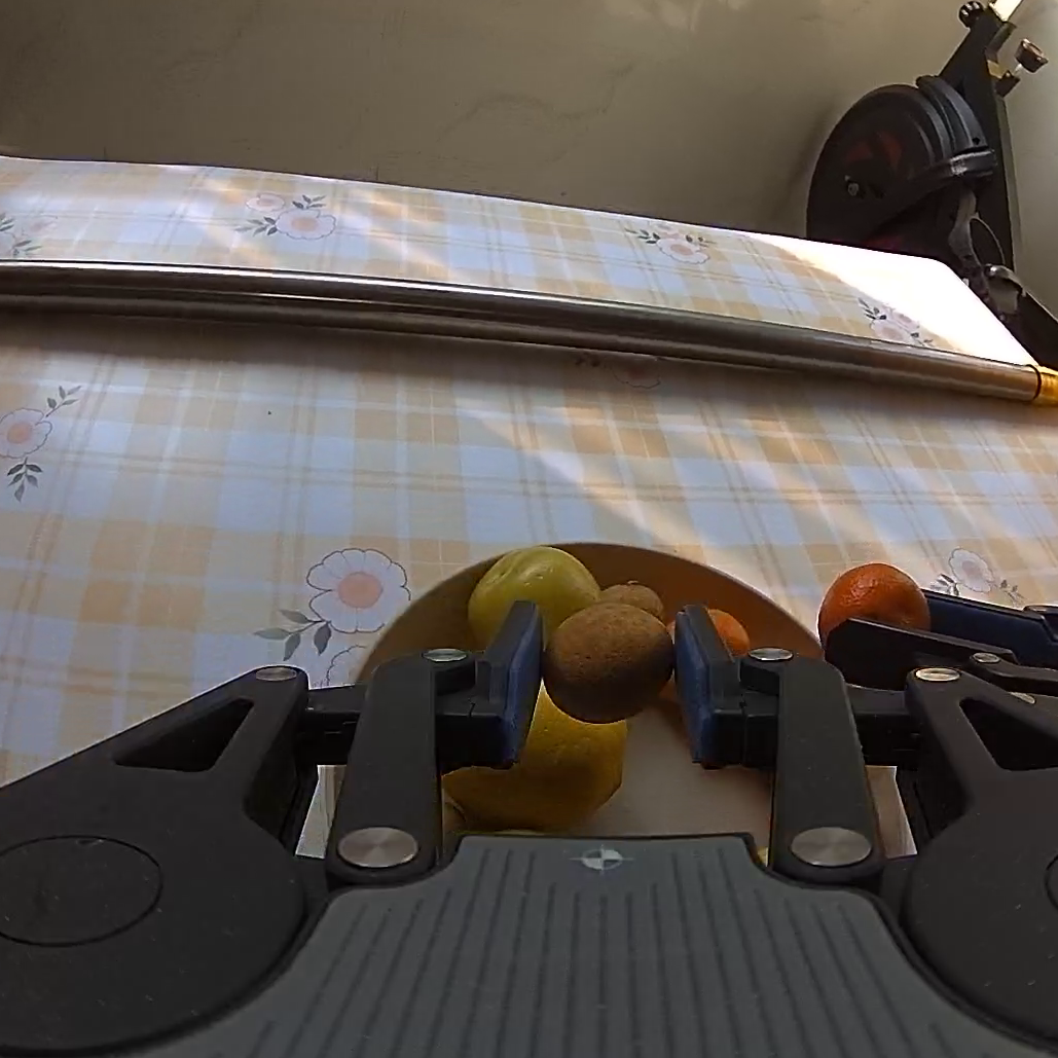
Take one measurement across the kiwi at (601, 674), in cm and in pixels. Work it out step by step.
Real size ~ 2.3 cm
Endpoints: (574, 718), (642, 609)
Size in the image = sqrt((642 - 574)**2 + (718 - 609)**2) = 128 px
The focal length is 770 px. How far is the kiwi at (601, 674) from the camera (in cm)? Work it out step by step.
Distance = focal length * real size / size in the image = 770 * 2.3 / 128 = 13.8 cm
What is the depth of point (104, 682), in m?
0.210
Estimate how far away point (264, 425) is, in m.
0.314
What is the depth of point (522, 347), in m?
0.402
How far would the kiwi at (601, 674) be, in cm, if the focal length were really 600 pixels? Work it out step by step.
Distance = focal length * real size / size in the image = 600 * 2.3 / 128 = 10.8 cm
